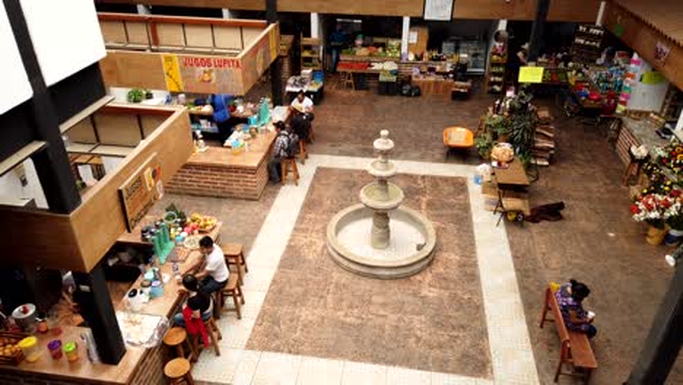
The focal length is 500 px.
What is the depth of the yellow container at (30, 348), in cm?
670.3
